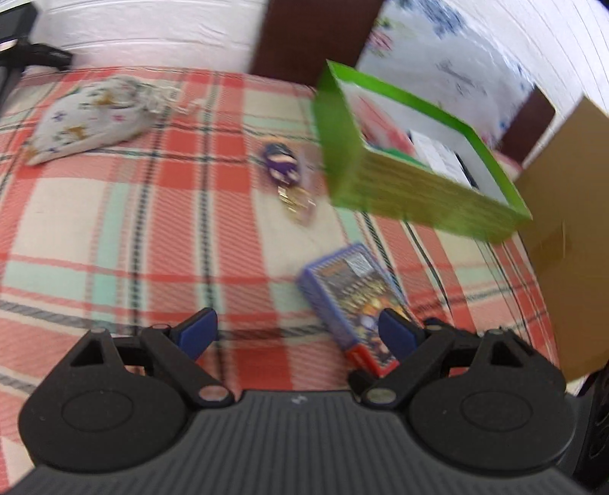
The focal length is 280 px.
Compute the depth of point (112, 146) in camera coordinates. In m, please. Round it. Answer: About 0.20 m from the camera.
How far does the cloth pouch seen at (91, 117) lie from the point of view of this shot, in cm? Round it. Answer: I'd estimate 17 cm.
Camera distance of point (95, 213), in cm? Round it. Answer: Roughly 17 cm.
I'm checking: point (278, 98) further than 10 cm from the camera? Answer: yes
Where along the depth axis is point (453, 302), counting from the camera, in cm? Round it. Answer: Somewhere near 22 cm.
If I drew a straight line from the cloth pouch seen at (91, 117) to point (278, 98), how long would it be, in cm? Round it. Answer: It's about 24 cm.
